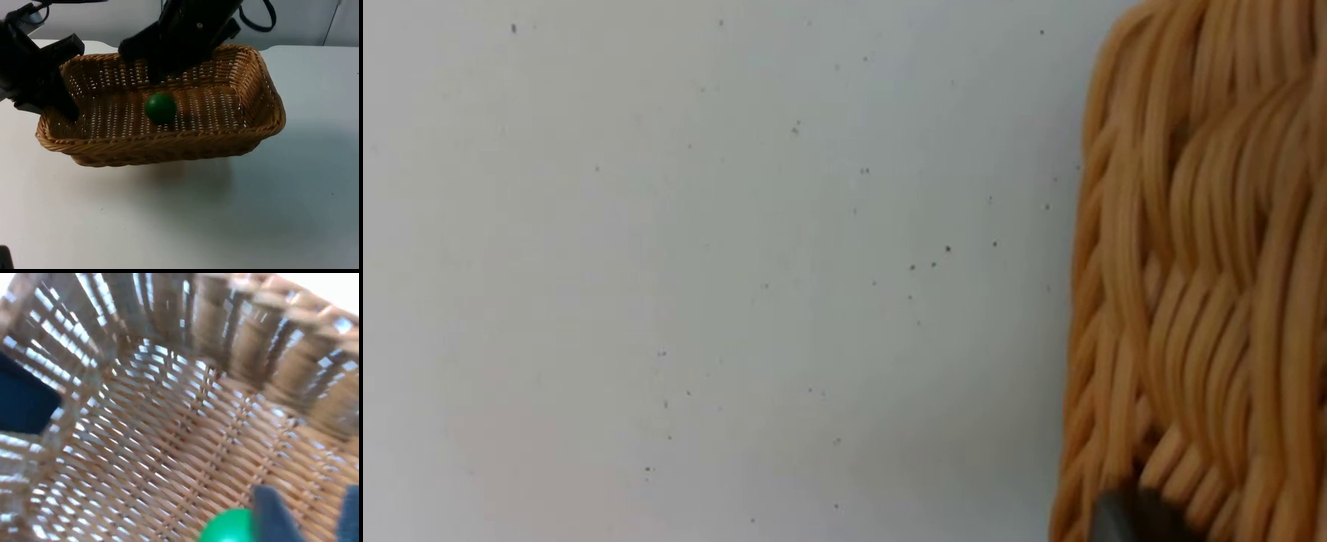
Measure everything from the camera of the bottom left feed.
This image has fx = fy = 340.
Tell me how far into the scene pixel <21, 407> sits, measured from the camera.
=> Around 6.3 inches.
how far is pixel <280, 513> from pixel <358, 304> in real life
=> Around 9.1 inches.
From where this photo was taken, how far away is pixel <358, 304>?
=> Around 10.4 inches.
I want to know how far pixel <280, 513> is from the camera.
=> Around 3.8 inches.
